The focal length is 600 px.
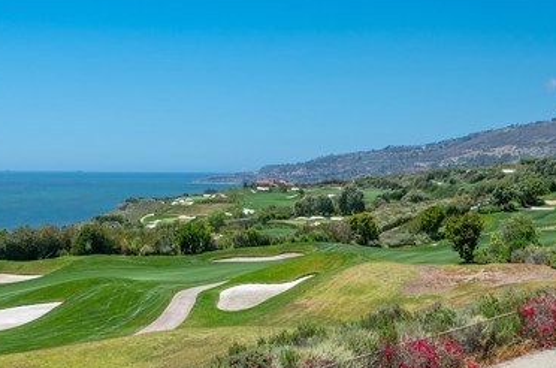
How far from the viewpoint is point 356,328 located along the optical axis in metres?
12.7

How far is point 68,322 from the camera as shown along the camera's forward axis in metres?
23.4

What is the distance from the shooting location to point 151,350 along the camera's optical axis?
16.7m

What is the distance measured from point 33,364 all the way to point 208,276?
19.5 m

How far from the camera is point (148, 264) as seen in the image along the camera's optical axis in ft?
136

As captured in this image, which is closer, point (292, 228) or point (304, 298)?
point (304, 298)

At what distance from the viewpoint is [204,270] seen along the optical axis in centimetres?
3872

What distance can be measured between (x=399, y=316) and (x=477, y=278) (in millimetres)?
9619

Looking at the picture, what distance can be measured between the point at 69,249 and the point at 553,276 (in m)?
38.7

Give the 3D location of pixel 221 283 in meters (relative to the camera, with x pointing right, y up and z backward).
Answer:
(-2.95, -5.23, -31.19)

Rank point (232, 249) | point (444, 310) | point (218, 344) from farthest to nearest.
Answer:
point (232, 249)
point (218, 344)
point (444, 310)

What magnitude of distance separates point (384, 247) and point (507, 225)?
13.7 meters

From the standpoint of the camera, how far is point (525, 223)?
112 feet

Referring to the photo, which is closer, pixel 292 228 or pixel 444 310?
pixel 444 310

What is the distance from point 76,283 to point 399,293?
16.4 meters

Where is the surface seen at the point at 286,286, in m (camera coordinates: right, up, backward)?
(0.38, -5.00, -29.13)

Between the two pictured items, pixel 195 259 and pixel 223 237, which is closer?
pixel 195 259

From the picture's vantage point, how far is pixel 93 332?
73.1ft

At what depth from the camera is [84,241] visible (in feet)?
161

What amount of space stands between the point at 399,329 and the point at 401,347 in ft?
5.07

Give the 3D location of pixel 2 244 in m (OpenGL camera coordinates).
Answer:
(-22.11, -4.85, -46.82)

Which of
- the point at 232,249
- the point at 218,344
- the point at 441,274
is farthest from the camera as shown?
the point at 232,249

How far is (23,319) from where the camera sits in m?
25.1
